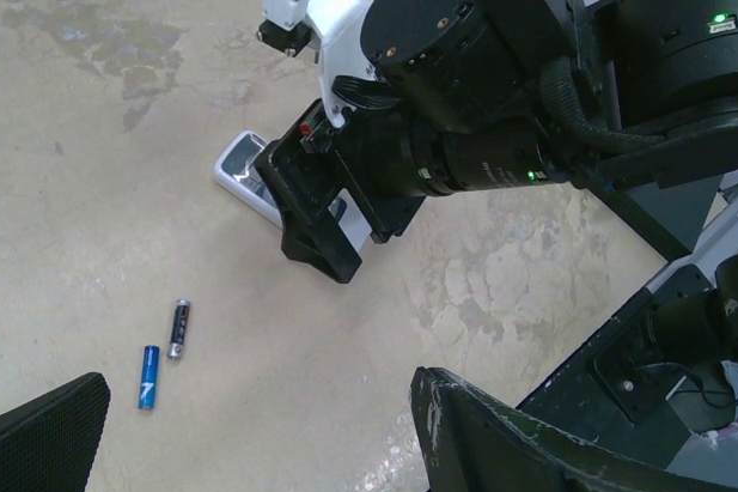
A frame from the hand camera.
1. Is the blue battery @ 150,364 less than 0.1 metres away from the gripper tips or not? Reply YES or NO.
NO
